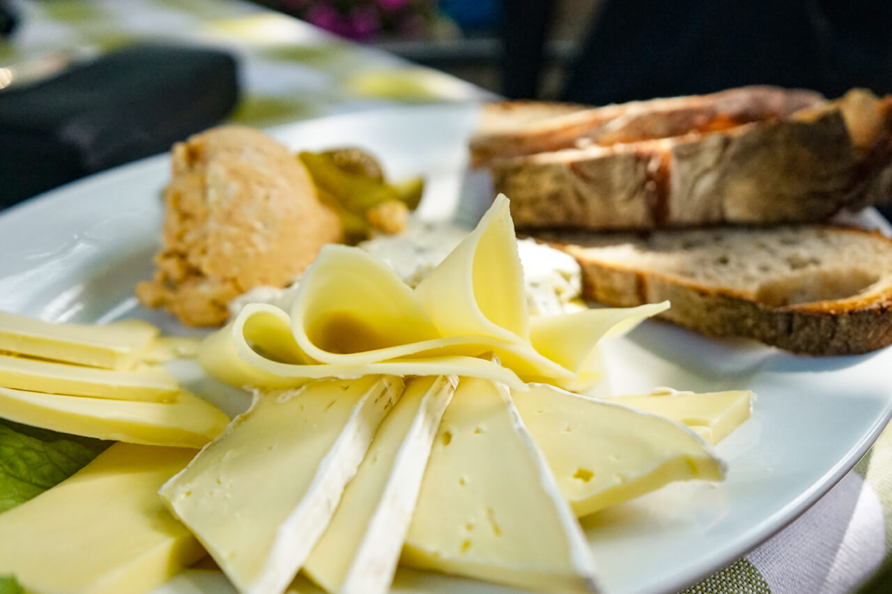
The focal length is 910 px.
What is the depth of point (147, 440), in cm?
18.7
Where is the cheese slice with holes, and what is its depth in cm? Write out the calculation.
Location: (610, 447)
Edges: (518, 409), (723, 477)
Span in the image = √((723 - 518)² + (477 - 409)²) = 216 px
True span ≈ 3.9 cm
Depth = focal length · true span / span in the image = 910 · 3.9 / 216 = 16.4 cm
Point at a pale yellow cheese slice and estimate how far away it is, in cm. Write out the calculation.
Location: (283, 367)
Edges: (201, 348), (516, 376)
Span in the image = √((516 - 201)² + (376 - 348)²) = 316 px
True span ≈ 6.8 cm
Depth = focal length · true span / span in the image = 910 · 6.8 / 316 = 19.6 cm
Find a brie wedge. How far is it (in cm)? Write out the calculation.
Location: (495, 501)
Edges: (449, 406), (538, 588)
Span in the image = √((538 - 449)² + (588 - 406)²) = 203 px
True span ≈ 3.5 cm
Depth = focal length · true span / span in the image = 910 · 3.5 / 203 = 15.7 cm
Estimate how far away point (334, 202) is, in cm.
29.0
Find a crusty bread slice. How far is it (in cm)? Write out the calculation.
Location: (623, 121)
Edges: (473, 137), (821, 97)
Span in the image = √((821 - 473)² + (137 - 97)²) = 350 px
True span ≈ 11.6 cm
Depth = focal length · true span / span in the image = 910 · 11.6 / 350 = 30.2 cm
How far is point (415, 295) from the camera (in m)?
0.195
